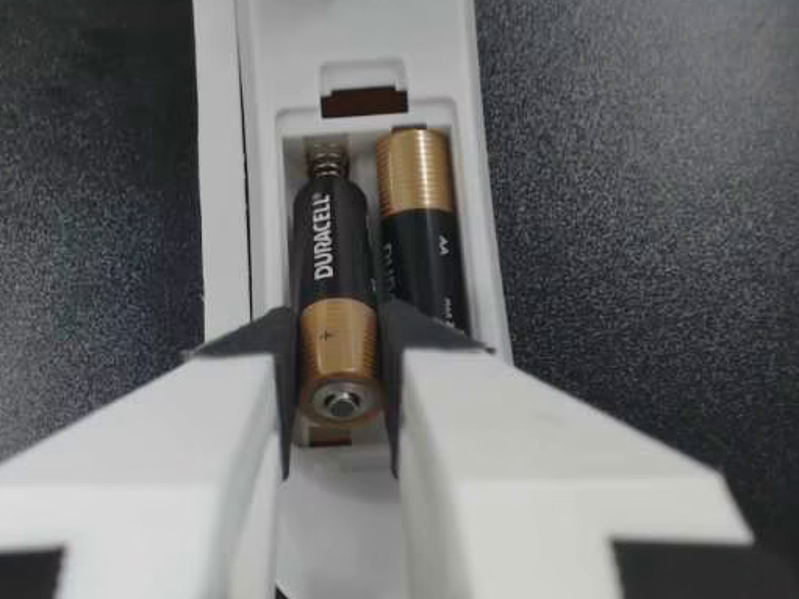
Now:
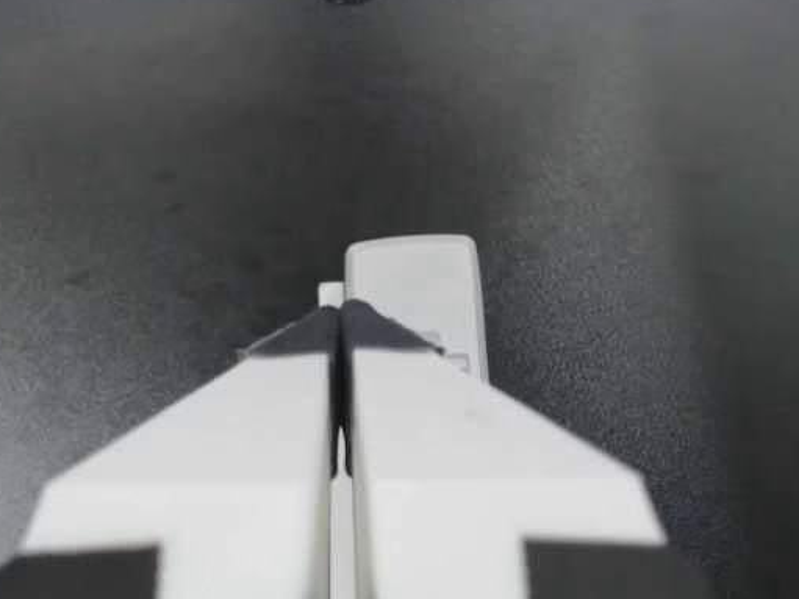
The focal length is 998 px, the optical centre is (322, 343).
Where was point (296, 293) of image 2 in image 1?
[153, 4]
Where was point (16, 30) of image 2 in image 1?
out of view
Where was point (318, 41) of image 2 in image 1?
out of view
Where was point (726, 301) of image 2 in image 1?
out of view
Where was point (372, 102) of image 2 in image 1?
out of view
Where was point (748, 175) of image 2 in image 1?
out of view
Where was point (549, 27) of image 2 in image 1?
out of view
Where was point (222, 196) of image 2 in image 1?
out of view
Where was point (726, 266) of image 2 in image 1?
out of view
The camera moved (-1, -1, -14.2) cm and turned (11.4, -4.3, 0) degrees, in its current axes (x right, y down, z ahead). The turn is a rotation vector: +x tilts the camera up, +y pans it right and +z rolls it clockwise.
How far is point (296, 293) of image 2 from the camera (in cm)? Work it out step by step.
Same point in image 1: (153, 4)
Lens distortion: small
With the camera's turn undone = (153, 4) rotated by (-11.4, 4.3, 0) degrees = (235, 216)
Parallax in y = 216 - 293 = -77 px
Pixels from centre = 216 - 343 = -127 px
Depth = (focal length · move down - pixels from centre · move ahead) / parallax = (998 · (-1) - (-127) · (-14.2)) / (-77) = (-998 - 1803.4) / (-77) = -2801.4 / (-77) = 36.4 cm
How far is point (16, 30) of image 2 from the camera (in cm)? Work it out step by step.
Same point in image 1: out of view, so can't triangulate
Depth by eye ≈ 44.2 cm
